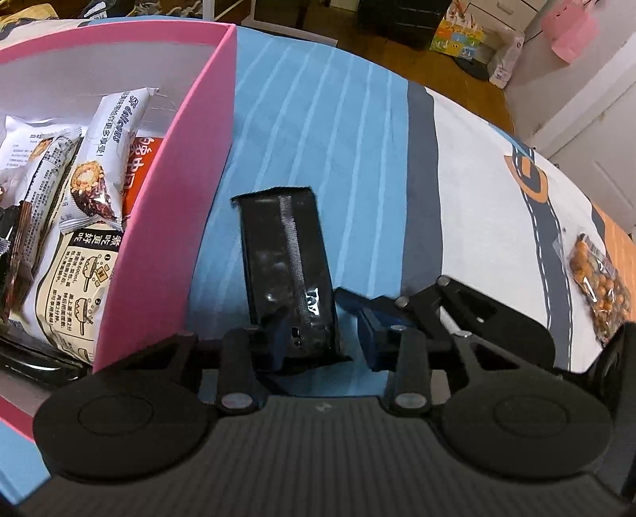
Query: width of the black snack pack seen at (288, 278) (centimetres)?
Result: 5.3
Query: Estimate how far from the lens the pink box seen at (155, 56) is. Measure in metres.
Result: 0.136
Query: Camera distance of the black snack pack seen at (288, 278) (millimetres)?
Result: 180
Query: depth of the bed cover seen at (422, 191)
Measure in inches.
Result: 9.5
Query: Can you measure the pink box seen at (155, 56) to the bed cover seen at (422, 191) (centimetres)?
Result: 22.9
